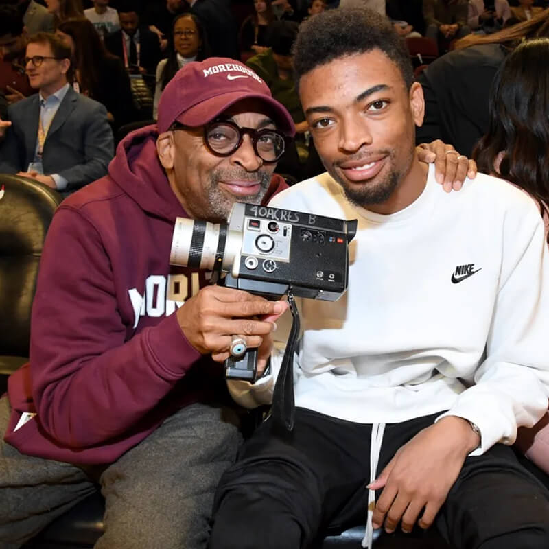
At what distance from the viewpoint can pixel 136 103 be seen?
4852 mm

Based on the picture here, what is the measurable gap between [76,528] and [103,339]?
0.39 meters

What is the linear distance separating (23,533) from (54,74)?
2559 mm

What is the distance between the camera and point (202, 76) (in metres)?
1.56

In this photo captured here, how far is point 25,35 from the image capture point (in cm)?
575

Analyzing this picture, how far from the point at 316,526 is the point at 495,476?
0.32 meters

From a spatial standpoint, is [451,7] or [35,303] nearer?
[35,303]

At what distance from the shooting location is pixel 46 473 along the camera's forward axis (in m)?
1.47

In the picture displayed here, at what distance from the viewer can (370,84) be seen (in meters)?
1.35

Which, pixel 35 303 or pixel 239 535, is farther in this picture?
pixel 35 303

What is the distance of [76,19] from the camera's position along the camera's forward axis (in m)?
4.34

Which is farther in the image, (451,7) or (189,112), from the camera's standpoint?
(451,7)

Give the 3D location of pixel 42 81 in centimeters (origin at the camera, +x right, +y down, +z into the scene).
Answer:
(-111, -92, 343)

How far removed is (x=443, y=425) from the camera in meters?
1.26

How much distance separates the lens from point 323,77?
137 centimetres

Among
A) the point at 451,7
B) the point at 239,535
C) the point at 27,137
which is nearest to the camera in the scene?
the point at 239,535

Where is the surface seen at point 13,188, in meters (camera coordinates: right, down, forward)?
(-0.71, -0.23, 1.95)

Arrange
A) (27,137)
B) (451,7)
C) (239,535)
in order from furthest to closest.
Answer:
1. (451,7)
2. (27,137)
3. (239,535)

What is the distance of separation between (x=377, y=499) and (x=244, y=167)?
0.71 m

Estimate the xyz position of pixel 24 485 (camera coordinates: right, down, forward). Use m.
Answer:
(-0.51, 0.43, 1.47)

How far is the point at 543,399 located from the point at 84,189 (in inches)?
40.1

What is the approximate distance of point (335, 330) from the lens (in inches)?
56.2

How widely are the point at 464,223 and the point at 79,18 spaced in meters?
3.67
